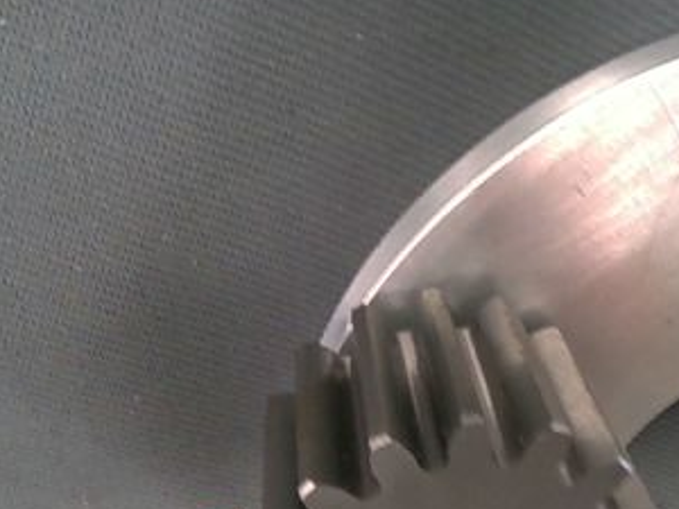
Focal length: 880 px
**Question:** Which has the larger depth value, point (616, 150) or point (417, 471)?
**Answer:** Point (616, 150).

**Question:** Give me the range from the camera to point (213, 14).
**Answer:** 95 mm.

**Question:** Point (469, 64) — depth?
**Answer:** 99 mm.

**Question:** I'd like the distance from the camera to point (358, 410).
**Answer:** 89 mm.

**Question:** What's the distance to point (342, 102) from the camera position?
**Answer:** 100 mm.

